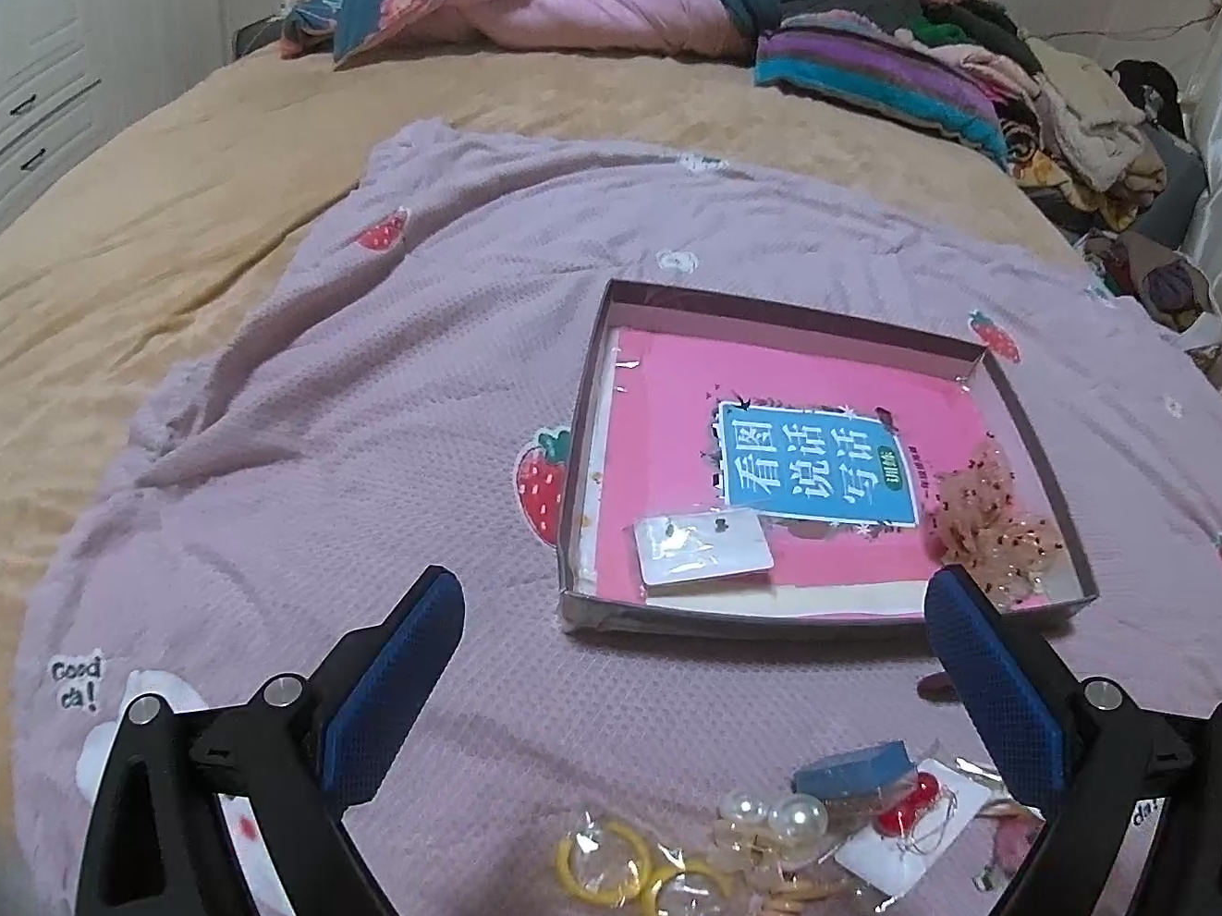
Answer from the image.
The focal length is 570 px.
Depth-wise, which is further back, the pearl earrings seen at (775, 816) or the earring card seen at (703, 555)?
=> the earring card
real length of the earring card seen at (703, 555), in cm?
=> about 6.5 cm
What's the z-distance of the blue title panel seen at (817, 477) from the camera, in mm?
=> about 332 mm
